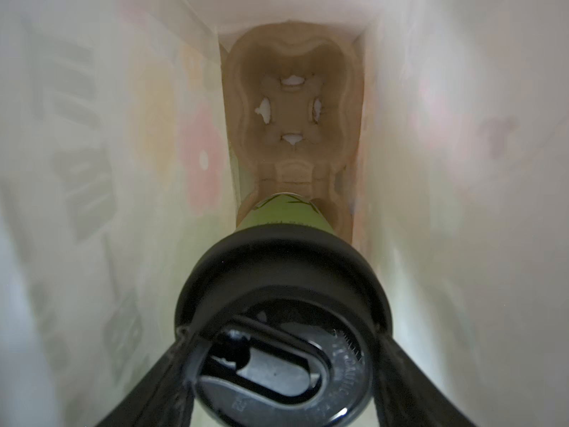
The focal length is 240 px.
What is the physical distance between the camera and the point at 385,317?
3.48 inches

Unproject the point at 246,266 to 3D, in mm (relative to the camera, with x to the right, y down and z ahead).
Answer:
(-13, 17, 82)

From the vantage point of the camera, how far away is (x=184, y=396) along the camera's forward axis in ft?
0.222

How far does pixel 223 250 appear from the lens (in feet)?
0.282

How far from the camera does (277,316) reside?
0.078 metres

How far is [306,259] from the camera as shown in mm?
84

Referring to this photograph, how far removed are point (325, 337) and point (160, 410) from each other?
0.047 meters

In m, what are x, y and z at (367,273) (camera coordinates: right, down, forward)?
(0.030, 0.020, 0.088)

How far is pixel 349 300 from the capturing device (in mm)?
78

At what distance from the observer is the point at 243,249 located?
0.282 ft

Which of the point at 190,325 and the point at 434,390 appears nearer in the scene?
the point at 434,390

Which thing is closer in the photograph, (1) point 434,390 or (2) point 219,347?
(1) point 434,390

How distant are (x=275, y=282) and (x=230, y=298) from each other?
15 mm

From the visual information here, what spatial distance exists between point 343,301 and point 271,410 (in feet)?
0.147

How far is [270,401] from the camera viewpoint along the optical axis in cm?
8.4

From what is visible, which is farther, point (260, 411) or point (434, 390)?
point (260, 411)
